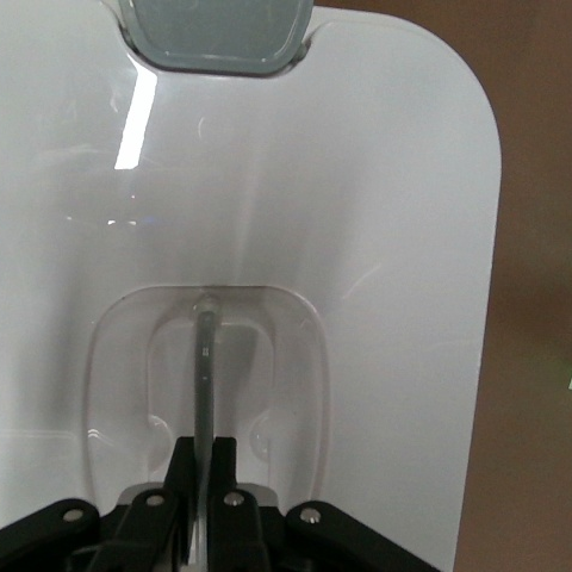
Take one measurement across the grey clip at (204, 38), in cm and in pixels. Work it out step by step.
Actual size ≈ 6.9 cm
Endpoints: (125, 38), (303, 38)
Size in the image = 303 − 125 = 178 px
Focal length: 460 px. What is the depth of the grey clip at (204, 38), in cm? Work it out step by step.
Depth = focal length × actual size / size in the image = 460 × 6.9 / 178 = 17.8 cm
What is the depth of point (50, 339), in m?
0.197
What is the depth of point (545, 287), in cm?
48.5
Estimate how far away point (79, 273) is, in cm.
19.5
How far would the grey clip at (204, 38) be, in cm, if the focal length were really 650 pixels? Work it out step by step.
Depth = focal length × actual size / size in the image = 650 × 6.9 / 178 = 25.2 cm
